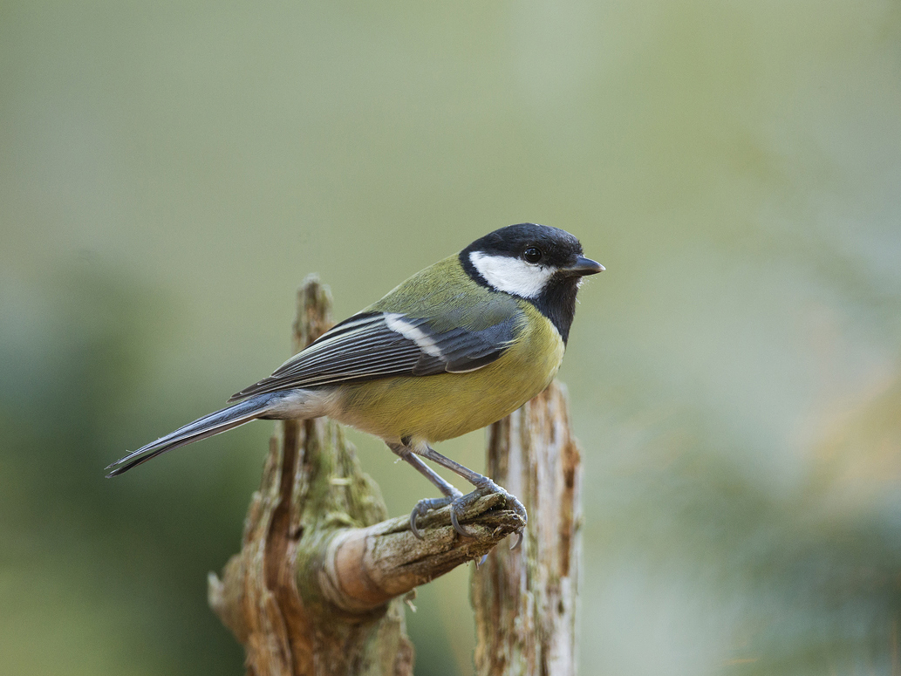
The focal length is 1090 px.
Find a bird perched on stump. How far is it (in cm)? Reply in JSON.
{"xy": [430, 355], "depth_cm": 26.2}
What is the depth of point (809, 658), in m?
0.313
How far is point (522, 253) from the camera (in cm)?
27.5
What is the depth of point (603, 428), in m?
0.362
